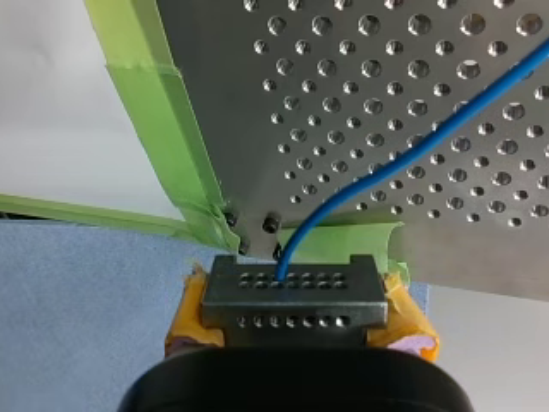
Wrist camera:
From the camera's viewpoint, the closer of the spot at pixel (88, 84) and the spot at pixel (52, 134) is the spot at pixel (88, 84).
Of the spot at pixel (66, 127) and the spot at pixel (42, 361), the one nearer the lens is the spot at pixel (66, 127).
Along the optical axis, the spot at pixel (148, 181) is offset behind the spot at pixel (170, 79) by 0.078 m.
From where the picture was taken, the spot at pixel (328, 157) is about 0.280 m away.
